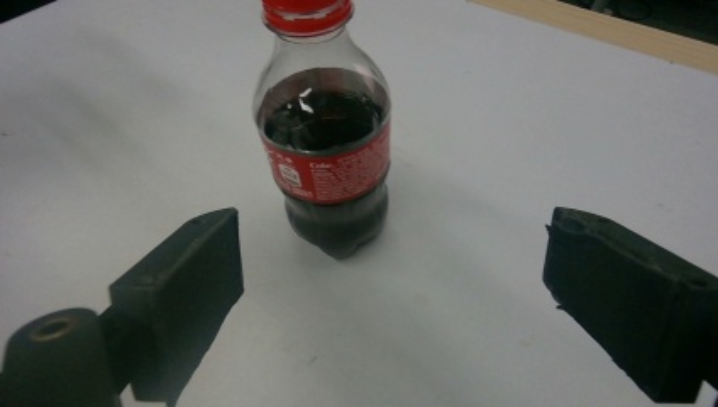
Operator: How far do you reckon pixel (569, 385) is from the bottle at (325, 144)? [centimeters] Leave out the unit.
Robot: 17.1
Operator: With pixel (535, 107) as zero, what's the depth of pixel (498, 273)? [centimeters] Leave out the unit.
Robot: -8.2
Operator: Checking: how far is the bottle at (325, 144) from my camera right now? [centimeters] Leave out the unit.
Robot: 16.3
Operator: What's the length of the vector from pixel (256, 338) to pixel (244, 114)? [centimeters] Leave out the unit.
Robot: 19.4
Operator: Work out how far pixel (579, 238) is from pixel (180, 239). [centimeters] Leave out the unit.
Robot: 8.5
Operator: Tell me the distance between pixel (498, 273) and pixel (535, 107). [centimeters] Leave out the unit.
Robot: 15.9
